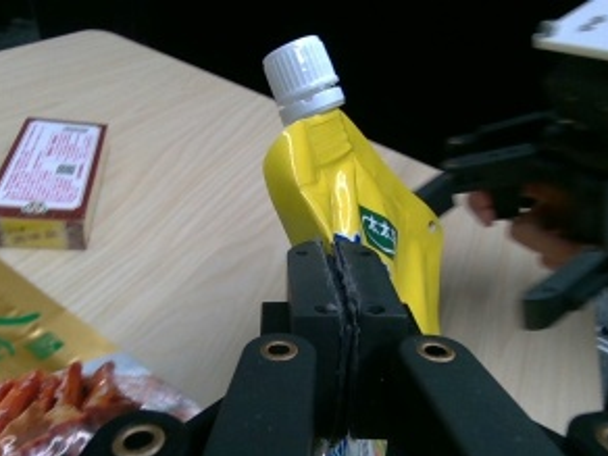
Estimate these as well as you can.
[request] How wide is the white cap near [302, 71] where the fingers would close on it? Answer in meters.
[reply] Approximately 0.017m
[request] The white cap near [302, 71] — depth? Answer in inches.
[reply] Approximately 4.5in
